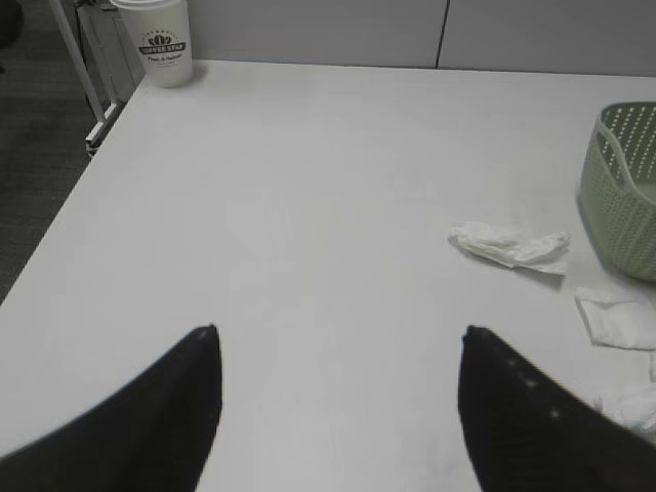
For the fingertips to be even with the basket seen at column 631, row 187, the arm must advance 0.291 meters.
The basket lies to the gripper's right.
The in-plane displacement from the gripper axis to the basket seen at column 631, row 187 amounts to 0.235 meters right and 0.035 meters down.
